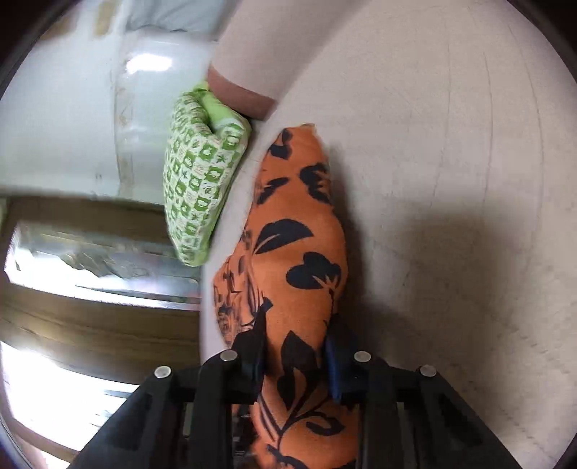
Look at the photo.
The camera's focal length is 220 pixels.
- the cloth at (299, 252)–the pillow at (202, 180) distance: 17 inches.
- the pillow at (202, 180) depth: 18 inches.
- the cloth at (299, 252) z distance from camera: 4 inches.
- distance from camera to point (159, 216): 39 inches.
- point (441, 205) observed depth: 4 inches.
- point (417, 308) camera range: 4 inches.
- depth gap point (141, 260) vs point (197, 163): 19 inches.
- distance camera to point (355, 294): 6 inches.
